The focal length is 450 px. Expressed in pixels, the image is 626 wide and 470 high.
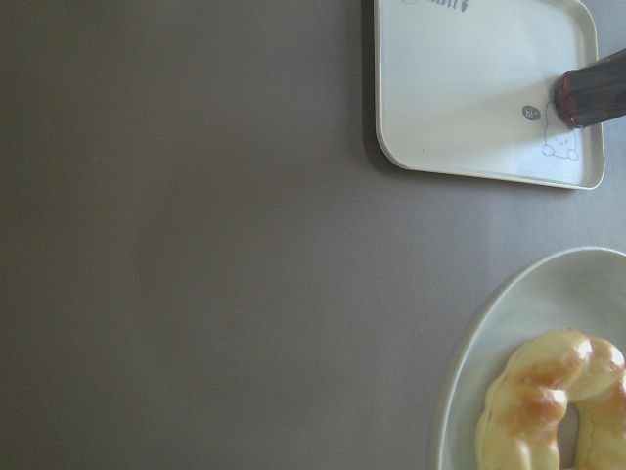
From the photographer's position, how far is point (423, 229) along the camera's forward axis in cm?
41.1

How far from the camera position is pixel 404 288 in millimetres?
397

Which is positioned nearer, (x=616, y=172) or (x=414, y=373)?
(x=414, y=373)

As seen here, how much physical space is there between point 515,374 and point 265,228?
21.7 centimetres

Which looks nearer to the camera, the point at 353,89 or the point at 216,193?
the point at 216,193

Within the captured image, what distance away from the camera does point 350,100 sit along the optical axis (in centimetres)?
38.7

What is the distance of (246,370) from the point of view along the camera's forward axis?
0.332 meters

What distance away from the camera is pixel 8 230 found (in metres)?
0.275

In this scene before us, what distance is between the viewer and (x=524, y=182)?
0.461 metres

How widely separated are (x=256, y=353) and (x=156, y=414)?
7.8 cm

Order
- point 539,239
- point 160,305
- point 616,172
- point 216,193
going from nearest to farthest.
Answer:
point 160,305 → point 216,193 → point 539,239 → point 616,172

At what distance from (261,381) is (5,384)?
161 mm

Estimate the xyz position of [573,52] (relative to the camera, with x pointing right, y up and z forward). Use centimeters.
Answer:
(30.1, 21.3, 52.1)

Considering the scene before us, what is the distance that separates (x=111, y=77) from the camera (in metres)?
0.306

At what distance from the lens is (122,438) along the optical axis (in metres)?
0.293

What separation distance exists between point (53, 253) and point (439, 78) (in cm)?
35.6

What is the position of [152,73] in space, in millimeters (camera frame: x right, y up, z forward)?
(-113, 114, 318)

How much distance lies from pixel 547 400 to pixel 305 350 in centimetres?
21.5

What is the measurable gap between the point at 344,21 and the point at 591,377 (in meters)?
0.332

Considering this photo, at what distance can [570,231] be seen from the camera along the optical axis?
499mm

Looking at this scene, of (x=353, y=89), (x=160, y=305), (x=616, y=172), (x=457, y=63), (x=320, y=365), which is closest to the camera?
(x=160, y=305)

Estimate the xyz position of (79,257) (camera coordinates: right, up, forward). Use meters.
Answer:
(-0.149, -0.013, 0.290)

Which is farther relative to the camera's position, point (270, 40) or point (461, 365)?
point (270, 40)
